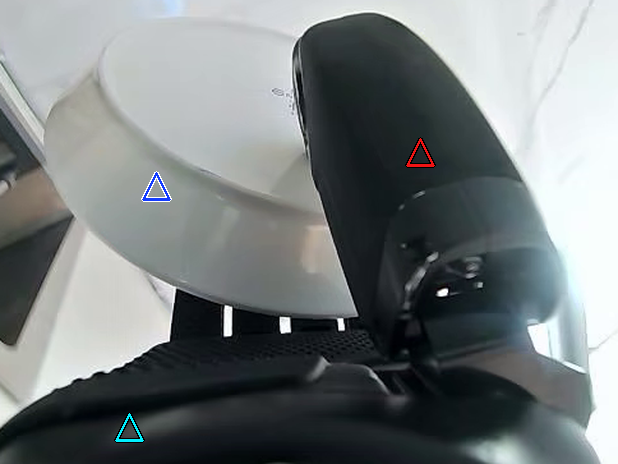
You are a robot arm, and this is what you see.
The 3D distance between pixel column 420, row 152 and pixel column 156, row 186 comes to 0.095 m.
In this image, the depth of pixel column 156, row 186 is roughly 0.125 m.
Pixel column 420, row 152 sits 0.057 m from the camera.
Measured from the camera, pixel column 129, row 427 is 0.047 m away.
